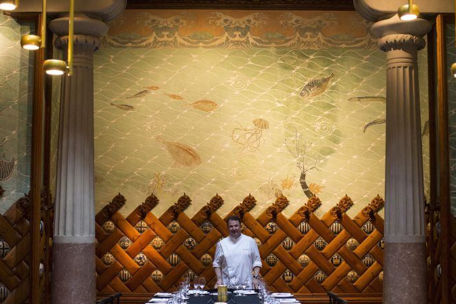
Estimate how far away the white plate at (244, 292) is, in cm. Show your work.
Opposite edges: (234, 293), (256, 292)
Real size ≈ 21.9 cm
Size in pixels = √((256 − 234)² + (293 − 292)²) = 22 px
Focal length ≈ 650 px
Depth = focal length × real size ÷ size in pixels = 650 × 21.9 ÷ 22 = 647.0 cm
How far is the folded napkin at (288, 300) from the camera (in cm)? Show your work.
Opposite edges: (279, 301), (298, 300)
Real size ≈ 17.6 cm
Size in pixels = √((298 − 279)² + (301 − 300)²) = 19 px
Depth = focal length × real size ÷ size in pixels = 650 × 17.6 ÷ 19 = 602.1 cm
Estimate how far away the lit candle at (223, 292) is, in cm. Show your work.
Opposite edges: (222, 284), (222, 302)
Real size ≈ 14.7 cm
Size in pixels = 302 − 284 = 18 px
Depth = focal length × real size ÷ size in pixels = 650 × 14.7 ÷ 18 = 530.8 cm
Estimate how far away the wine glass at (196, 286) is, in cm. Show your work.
Opposite edges: (196, 275), (196, 296)
Real size ≈ 18.9 cm
Size in pixels = 296 − 275 = 21 px
Depth = focal length × real size ÷ size in pixels = 650 × 18.9 ÷ 21 = 585.0 cm
